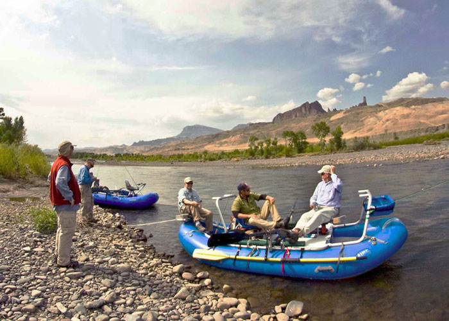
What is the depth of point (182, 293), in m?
5.793
